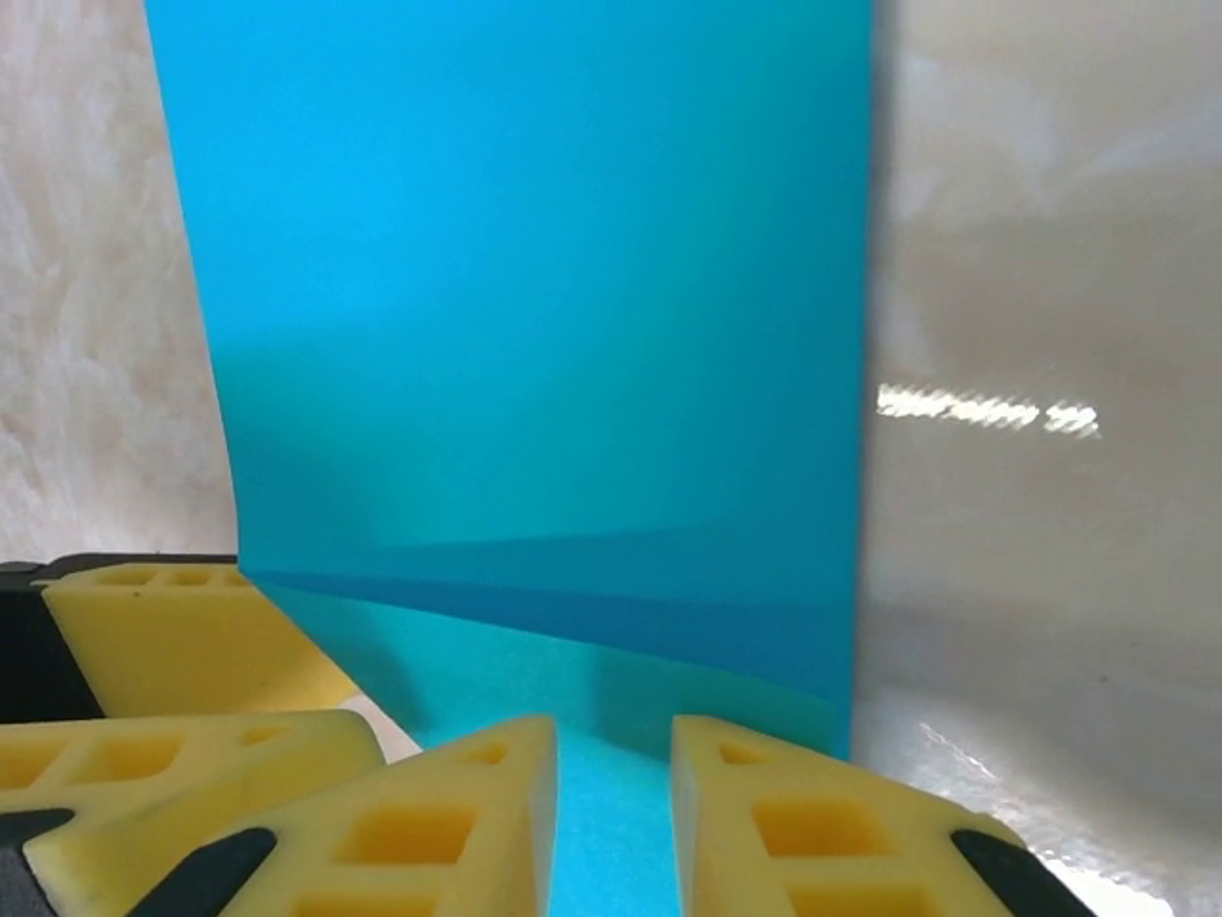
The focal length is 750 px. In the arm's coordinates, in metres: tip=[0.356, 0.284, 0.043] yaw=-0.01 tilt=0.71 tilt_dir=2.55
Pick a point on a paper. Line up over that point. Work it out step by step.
Paper: at (533, 344)
Where the gripper would land: (716, 686)
Offset right in the image ≈ -0.031 m
Offset up in the image ≈ 0.053 m
Image right, in the arm's axes = (cos(yaw), sin(yaw)) = (cos(-0.01), sin(-0.01)) = (1.000, -0.010)
Image up, in the arm's axes = (-sin(yaw), cos(yaw)) = (0.010, 1.000)
Move = offset right × image right + offset up × image up = -0.031 × (1.000, -0.010) + 0.053 × (0.010, 1.000) = (-0.030, 0.053) m
Target = tip + move = (0.356, 0.284) + (-0.030, 0.053) = (0.326, 0.337) m
Distance to move = √((-0.030)² + 0.053²) = 0.061 m
Lined up before moving (within 0.02 m)? 0.061 ≥ 0.02, so no
